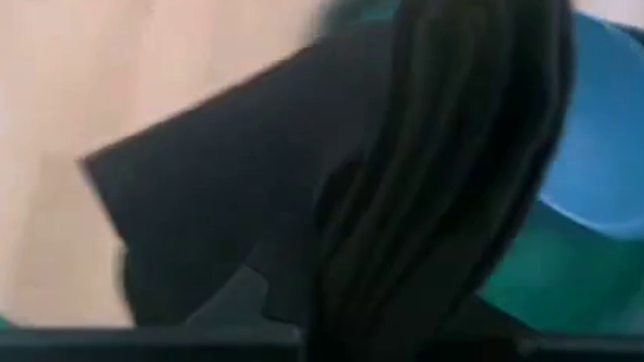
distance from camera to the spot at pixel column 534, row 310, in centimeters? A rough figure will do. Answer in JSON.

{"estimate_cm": 35}

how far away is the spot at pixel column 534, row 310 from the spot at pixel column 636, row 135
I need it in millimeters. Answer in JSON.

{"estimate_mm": 136}

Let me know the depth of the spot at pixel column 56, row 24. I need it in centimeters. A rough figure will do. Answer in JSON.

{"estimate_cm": 31}

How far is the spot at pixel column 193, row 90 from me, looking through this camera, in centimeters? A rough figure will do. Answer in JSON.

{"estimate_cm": 33}

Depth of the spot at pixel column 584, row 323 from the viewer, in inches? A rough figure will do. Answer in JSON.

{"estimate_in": 14}

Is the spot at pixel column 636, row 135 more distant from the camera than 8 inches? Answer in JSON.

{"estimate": true}

